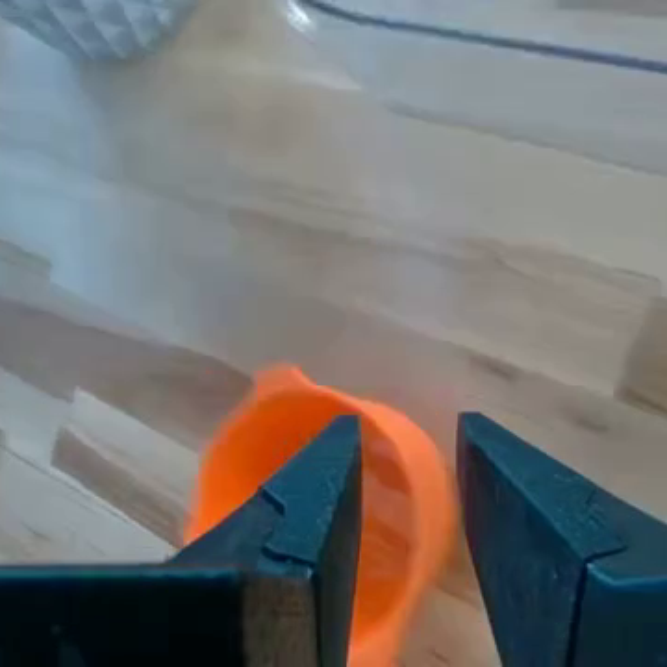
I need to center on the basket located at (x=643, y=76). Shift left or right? right
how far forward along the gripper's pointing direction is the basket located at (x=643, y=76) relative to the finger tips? 13.9 centimetres
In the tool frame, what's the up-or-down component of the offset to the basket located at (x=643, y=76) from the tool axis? 6.8 centimetres up
